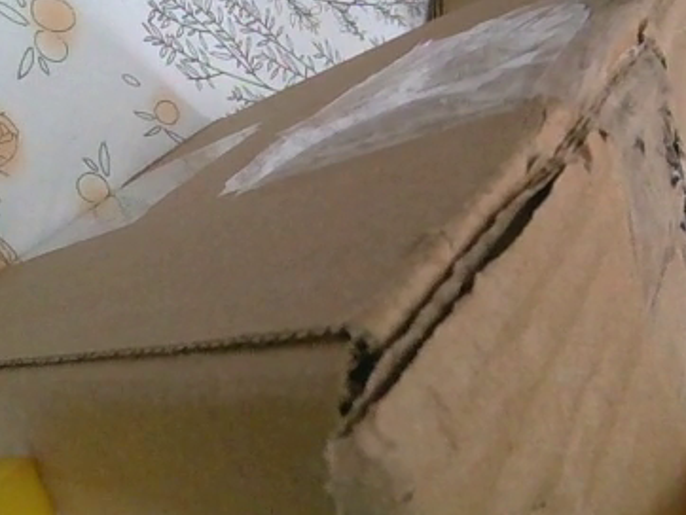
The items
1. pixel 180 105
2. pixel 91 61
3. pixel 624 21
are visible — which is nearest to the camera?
pixel 624 21

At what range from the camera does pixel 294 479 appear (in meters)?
0.06

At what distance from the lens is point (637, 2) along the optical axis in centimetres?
9.4

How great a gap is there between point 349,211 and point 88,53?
0.17 m

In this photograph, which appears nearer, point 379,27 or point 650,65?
point 650,65

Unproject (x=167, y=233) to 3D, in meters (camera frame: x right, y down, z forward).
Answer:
(-0.029, -0.004, 0.123)

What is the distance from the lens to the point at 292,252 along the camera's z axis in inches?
3.08

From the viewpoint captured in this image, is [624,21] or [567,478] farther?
[624,21]

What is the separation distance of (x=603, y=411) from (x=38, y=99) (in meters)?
0.18

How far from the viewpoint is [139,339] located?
7.9 centimetres

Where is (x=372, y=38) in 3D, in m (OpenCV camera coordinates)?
(0.013, -0.094, 0.313)

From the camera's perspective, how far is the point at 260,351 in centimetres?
6.2

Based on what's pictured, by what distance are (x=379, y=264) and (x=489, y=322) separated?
1.1cm

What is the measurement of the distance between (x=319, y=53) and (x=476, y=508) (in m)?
0.25

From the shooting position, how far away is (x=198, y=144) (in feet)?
0.69

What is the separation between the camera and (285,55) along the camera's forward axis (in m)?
0.27

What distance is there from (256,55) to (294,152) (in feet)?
0.49

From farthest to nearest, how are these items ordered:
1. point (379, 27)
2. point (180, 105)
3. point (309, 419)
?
point (379, 27) → point (180, 105) → point (309, 419)

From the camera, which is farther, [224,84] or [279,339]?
[224,84]

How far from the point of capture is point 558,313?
0.07 m

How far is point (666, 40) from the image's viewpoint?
0.310 ft

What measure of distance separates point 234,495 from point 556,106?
0.05 meters

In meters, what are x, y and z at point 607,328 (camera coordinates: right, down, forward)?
(0.028, 0.007, 0.077)
